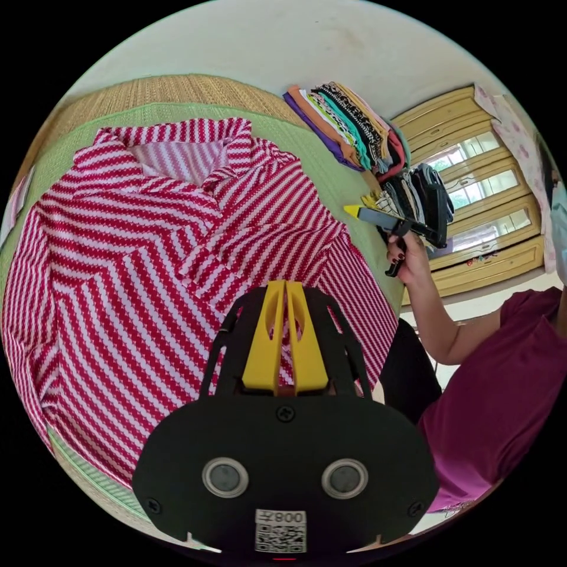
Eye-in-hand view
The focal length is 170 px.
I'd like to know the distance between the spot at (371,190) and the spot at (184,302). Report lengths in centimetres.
130.6
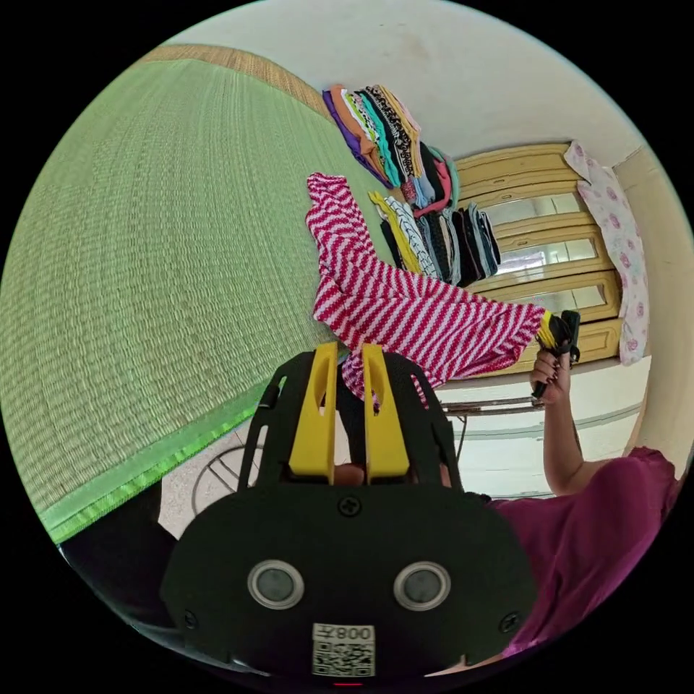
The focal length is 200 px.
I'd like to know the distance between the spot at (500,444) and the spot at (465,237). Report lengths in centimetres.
272.0
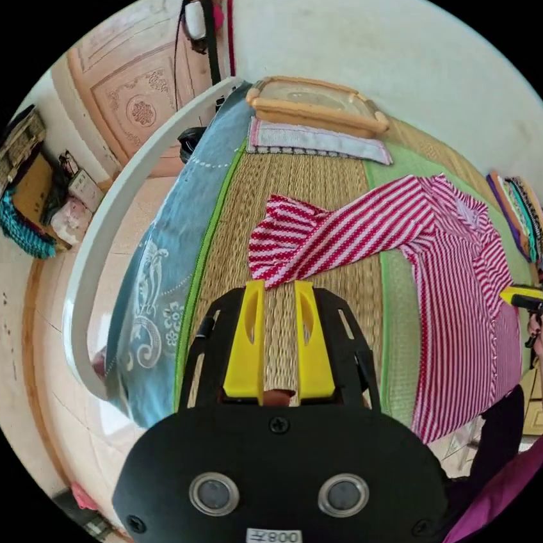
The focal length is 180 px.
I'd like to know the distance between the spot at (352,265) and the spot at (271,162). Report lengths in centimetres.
33.5
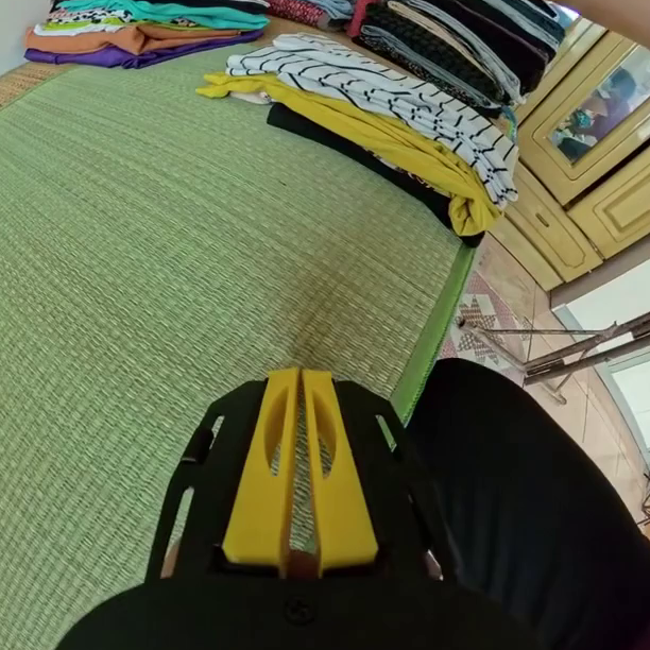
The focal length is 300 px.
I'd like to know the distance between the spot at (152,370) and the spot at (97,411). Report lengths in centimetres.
6.5
